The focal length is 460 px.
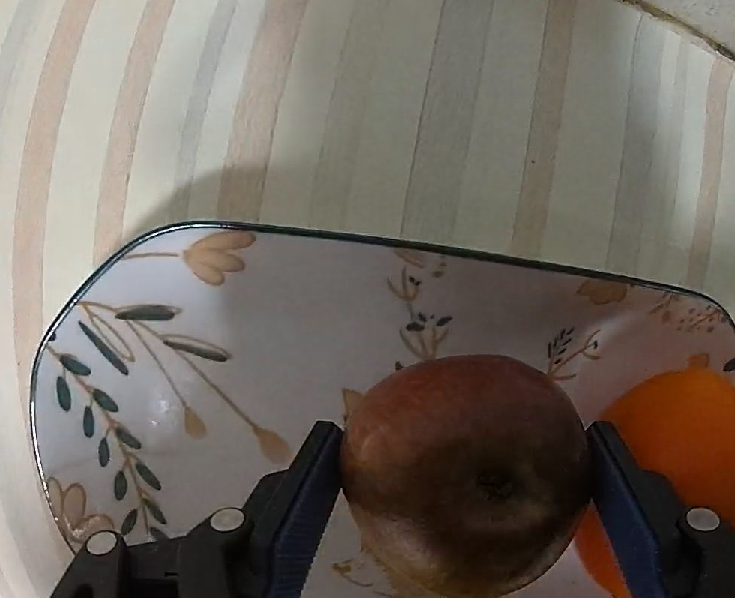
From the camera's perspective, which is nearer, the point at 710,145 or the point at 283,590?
the point at 283,590

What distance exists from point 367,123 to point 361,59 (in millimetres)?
23

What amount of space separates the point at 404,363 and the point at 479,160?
0.07 m

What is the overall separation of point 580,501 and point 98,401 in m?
0.15

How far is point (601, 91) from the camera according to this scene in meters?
0.15

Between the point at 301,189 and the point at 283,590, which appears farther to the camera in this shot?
the point at 301,189

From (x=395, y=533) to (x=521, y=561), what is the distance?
0.095 ft

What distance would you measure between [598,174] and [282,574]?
0.17 meters

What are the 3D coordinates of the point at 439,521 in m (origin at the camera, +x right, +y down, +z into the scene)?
(0.013, 0.047, 0.088)

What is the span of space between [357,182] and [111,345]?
0.318 feet

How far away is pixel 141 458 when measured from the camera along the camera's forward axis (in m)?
0.14

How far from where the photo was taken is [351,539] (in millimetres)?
159

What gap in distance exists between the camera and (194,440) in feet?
0.50

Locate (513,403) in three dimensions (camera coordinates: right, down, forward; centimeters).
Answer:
(3.1, 2.3, 9.4)

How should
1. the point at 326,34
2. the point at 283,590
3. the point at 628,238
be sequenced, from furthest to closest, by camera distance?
1. the point at 628,238
2. the point at 326,34
3. the point at 283,590

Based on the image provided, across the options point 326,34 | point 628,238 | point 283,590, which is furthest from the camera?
point 628,238

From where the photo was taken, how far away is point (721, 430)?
10.1 centimetres

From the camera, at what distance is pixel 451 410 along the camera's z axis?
0.09 m

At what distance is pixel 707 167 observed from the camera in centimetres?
15.8

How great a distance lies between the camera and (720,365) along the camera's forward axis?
0.15 metres

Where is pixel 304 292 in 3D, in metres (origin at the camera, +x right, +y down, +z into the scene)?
(-0.020, -0.002, 0.142)

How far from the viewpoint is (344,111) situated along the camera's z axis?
0.476 ft

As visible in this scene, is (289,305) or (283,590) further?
(289,305)
